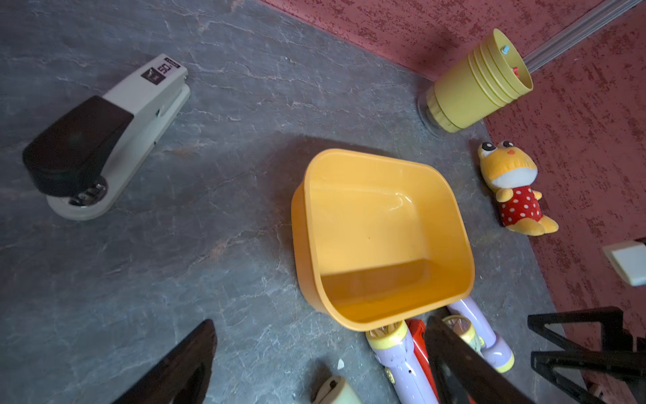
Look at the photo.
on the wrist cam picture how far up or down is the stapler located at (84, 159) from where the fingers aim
4.6 centimetres up
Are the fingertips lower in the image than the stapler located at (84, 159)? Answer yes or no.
Yes
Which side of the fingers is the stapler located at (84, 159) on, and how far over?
14.7 centimetres left
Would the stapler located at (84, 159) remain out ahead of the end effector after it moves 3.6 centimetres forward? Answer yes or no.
Yes
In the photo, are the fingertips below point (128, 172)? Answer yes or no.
Yes
